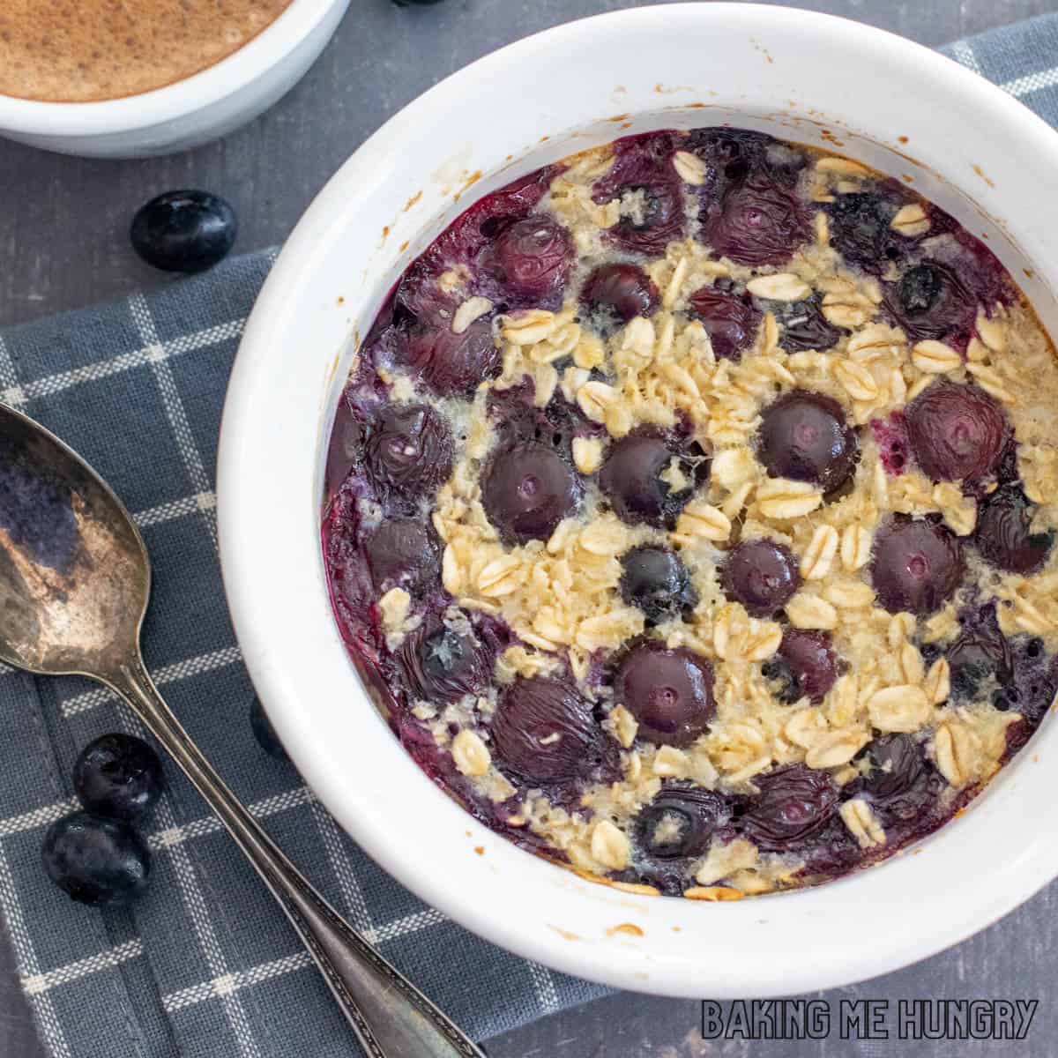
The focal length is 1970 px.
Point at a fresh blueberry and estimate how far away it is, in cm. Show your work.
Pixel: (96, 859)
Opposite edges: (44, 837), (147, 880)
Span in the image = √((147 - 44)² + (880 - 837)²) = 112 px
True span ≈ 1.5 cm
Distance from the camera = focal length · true span / span in the image = 1970 · 1.5 / 112 = 26.4 cm
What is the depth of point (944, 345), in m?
0.249
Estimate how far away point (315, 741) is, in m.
0.238
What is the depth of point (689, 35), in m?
0.236
